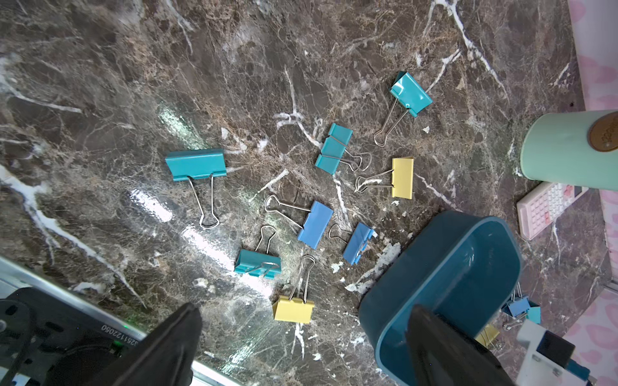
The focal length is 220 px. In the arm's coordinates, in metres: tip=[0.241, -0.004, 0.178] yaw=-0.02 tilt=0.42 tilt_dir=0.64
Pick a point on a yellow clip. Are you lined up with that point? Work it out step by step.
Yellow clip: pixel (402, 164)
Spot straight below the gripper: (253, 207)
Gap right in the image: about 0.188 m
Gap up in the image: about 0.043 m
Image right, in the arm's axes = (cos(yaw), sin(yaw)) = (cos(-0.02), sin(-0.02)) = (1.000, -0.020)
Image up, in the arm's axes = (-sin(yaw), cos(yaw)) = (0.020, 1.000)
Move = gap right * image right + gap up * image up = 0.188 * (1.000, -0.020) + 0.043 * (0.020, 1.000) = (0.189, 0.039) m
New position = tip + move = (0.241, -0.004) + (0.189, 0.039) = (0.430, 0.035) m
Length of the move = sqrt(0.189^2 + 0.039^2) = 0.193 m
Lined up (within 0.02 m)? 0.193 >= 0.02, so no
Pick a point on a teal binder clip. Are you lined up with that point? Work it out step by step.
Teal binder clip: pixel (191, 165)
Spot straight below the gripper: (253, 207)
Gap right in the image: about -0.058 m
Gap up in the image: about 0.049 m
Image right, in the arm's axes = (cos(yaw), sin(yaw)) = (cos(-0.02), sin(-0.02)) = (1.000, -0.020)
Image up, in the arm's axes = (-sin(yaw), cos(yaw)) = (0.020, 1.000)
Move = gap right * image right + gap up * image up = -0.058 * (1.000, -0.020) + 0.049 * (0.020, 1.000) = (-0.057, 0.050) m
New position = tip + move = (0.241, -0.004) + (-0.057, 0.050) = (0.184, 0.046) m
Length of the move = sqrt((-0.057)^2 + 0.050^2) = 0.076 m
Lined up (within 0.02 m)? 0.076 >= 0.02, so no
